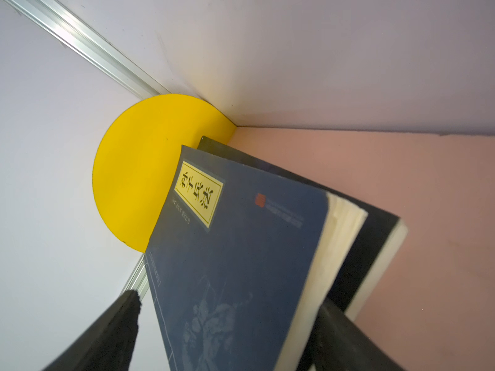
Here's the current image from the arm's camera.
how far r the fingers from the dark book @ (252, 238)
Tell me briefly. 30 millimeters in a straight line.
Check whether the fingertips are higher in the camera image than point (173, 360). Yes.
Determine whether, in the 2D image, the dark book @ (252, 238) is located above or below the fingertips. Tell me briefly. In the 2D image, the dark book @ (252, 238) is above the fingertips.
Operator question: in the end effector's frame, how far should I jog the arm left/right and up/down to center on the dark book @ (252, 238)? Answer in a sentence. It's 16 millimeters to the right and 22 millimeters up in the gripper's frame.
